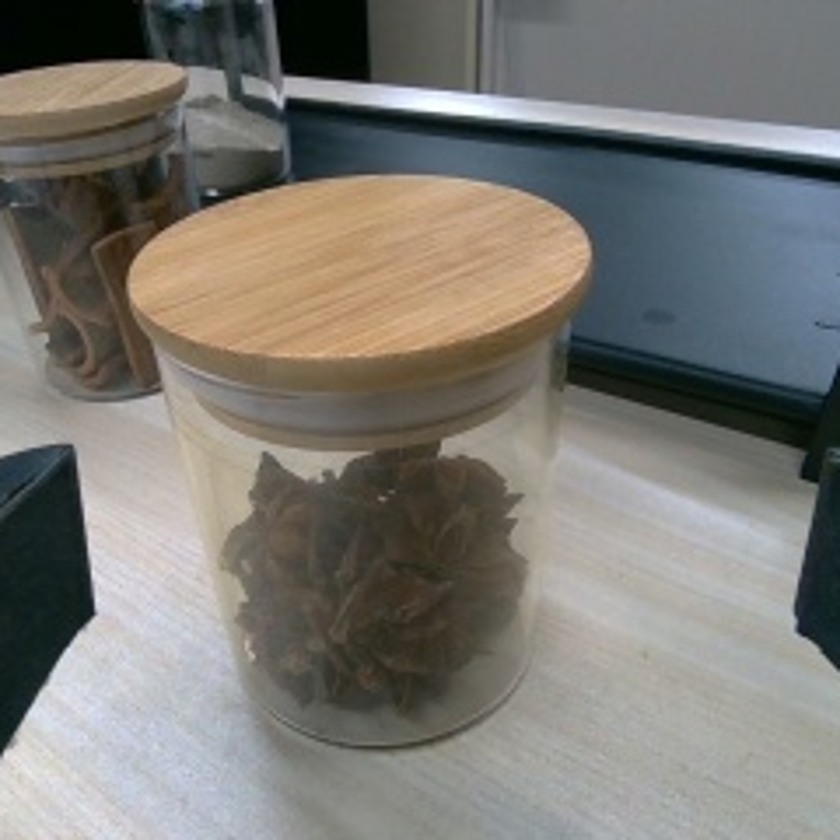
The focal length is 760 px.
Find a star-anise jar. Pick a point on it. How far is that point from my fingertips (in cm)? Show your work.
Where the fingertips would meet: at (430, 464), depth: about 11.2 cm
Star-anise jar: at (358, 302), depth: about 9.8 cm
Forward = object depth - fingertip depth = 9.8 - 11.2 = -1.4 cm
Right of the fingertips: about -1.0 cm
Down from the fingertips: about -2.2 cm
Total distance = sqrt(forward^2 + right^2 + down^2) = sqrt((-1.4)^2 + (-1.0)^2 + (-2.2)^2) = 2.8 cm
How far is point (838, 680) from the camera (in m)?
0.14
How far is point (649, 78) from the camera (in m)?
1.55
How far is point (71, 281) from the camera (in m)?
0.22
